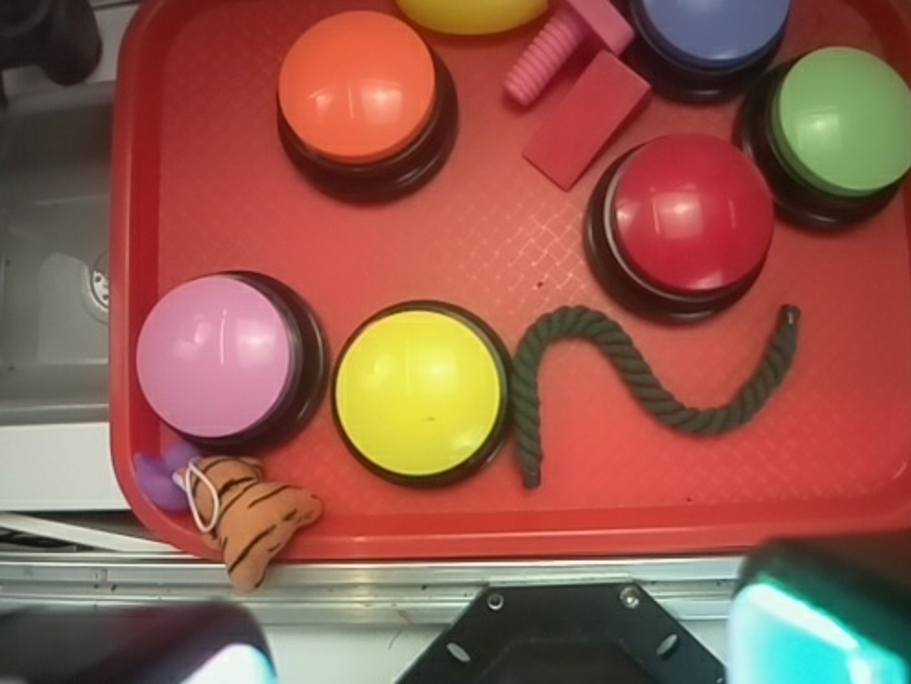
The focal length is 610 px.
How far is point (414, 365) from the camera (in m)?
0.258
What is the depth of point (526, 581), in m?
0.282
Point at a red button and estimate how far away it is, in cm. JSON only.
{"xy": [690, 214], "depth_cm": 26.1}
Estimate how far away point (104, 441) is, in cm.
29.2
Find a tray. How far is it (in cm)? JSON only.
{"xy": [504, 246], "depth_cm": 29.6}
